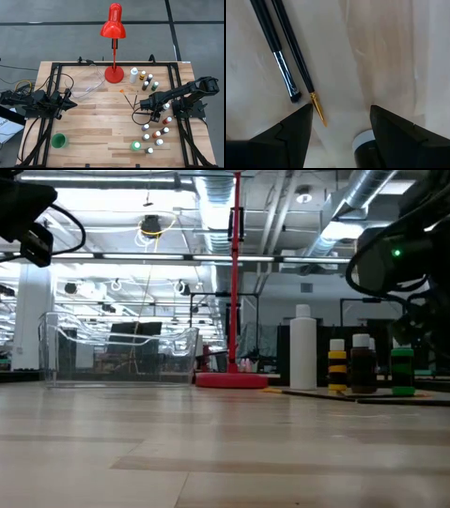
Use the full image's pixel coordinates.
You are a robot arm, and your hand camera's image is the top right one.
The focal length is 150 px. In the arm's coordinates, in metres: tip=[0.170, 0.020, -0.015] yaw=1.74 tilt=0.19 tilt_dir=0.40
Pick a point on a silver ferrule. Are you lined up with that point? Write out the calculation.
Silver ferrule: pixel (283, 70)
Where the gripper would land: (342, 108)
Error right in the picture ≈ -0.038 m
Error up in the picture ≈ 0.032 m
Picture right, in the arm's axes = (cos(yaw), sin(yaw)) = (cos(1.74), sin(1.74)) = (-0.168, 0.986)
Picture up, in the arm's axes = (-sin(yaw), cos(yaw)) = (-0.986, -0.168)
Move = error right × picture right + error up × picture up = -0.038 × (-0.168, 0.986) + 0.032 × (-0.986, -0.168) = (-0.025, -0.043) m
New position = tip + move = (0.170, 0.020) + (-0.025, -0.043) = (0.145, -0.023) m
Length of the move = √((-0.025)² + (-0.043)²) = 0.050 m
Lined up (within 0.02 m)? 0.050 ≥ 0.02, so no
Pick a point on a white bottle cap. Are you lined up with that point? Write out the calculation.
White bottle cap: pixel (365, 139)
Where the gripper would land: (342, 108)
Error right in the picture ≈ 0.019 m
Error up in the picture ≈ -0.028 m
Picture right, in the arm's axes = (cos(yaw), sin(yaw)) = (cos(1.74), sin(1.74)) = (-0.168, 0.986)
Picture up, in the arm's axes = (-sin(yaw), cos(yaw)) = (-0.986, -0.168)
Move = error right × picture right + error up × picture up = 0.019 × (-0.168, 0.986) + (-0.028) × (-0.986, -0.168) = (0.024, 0.023) m
New position = tip + move = (0.170, 0.020) + (0.024, 0.023) = (0.194, 0.043) m
Length of the move = √(0.024² + 0.023²) = 0.033 m
Lined up (within 0.02 m)? 0.033 ≥ 0.02, so no
